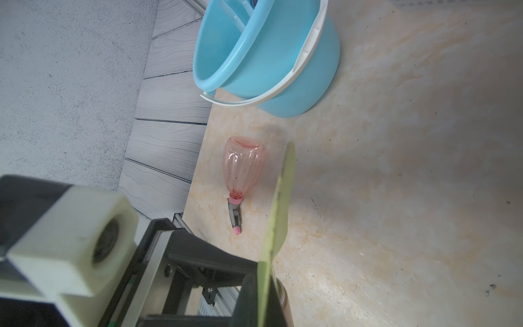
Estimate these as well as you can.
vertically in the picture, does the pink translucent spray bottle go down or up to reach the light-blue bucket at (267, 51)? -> up
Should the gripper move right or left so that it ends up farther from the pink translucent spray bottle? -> right
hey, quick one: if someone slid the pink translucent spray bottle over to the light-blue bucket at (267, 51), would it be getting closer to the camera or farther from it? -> closer
